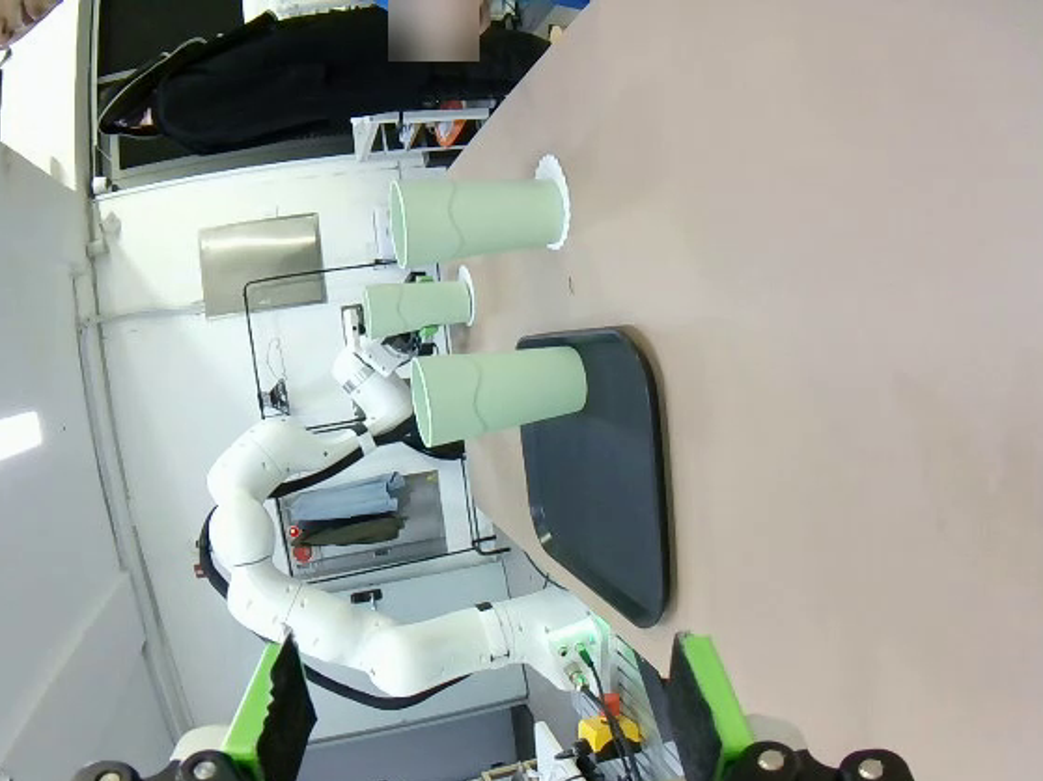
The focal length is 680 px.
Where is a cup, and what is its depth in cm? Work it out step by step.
Position in the image: (467, 396)
Edge pixels: (491, 354), (507, 426)
Size in the image = √((507 - 491)² + (426 - 354)²) = 74 px
Real size ≈ 7.0 cm
Distance = focal length · real size / size in the image = 680 · 7.0 / 74 = 64.3 cm
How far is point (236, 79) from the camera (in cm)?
188.0
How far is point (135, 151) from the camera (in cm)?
373.7
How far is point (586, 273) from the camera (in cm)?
60.4
